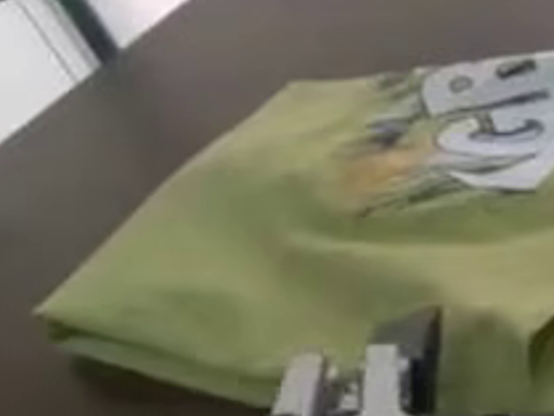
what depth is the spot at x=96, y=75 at 857 millimeters.
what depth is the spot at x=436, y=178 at 355 millimeters.
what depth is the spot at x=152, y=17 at 1417 millimeters.
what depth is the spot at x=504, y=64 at 400 millimeters.
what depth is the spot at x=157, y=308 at 401 millimeters.
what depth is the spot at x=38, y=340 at 498 millimeters.
